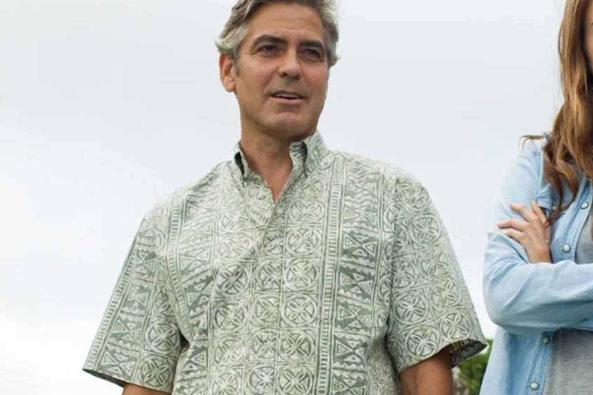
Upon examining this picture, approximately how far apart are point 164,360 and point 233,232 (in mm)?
343

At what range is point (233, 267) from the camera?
3261 mm

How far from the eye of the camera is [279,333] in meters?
3.16

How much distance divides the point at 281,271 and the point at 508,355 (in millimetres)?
557

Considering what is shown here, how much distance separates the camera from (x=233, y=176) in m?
3.50

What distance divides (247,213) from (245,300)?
0.24 metres

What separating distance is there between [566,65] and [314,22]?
610 millimetres

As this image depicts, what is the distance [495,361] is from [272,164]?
781mm

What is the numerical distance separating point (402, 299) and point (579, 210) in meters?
0.45

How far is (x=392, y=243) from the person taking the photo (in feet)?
10.8

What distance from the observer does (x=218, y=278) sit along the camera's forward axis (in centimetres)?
327

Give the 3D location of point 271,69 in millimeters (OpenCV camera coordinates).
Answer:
(-59, -301, 3374)

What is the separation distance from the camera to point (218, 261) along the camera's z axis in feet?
10.8

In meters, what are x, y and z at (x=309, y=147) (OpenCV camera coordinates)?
(0.03, -0.12, 3.43)

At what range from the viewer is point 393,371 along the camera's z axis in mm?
3221

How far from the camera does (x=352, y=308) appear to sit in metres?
3.18

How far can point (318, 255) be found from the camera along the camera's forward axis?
3.24 m

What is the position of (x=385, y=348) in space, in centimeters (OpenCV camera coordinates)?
(20, 35, 323)
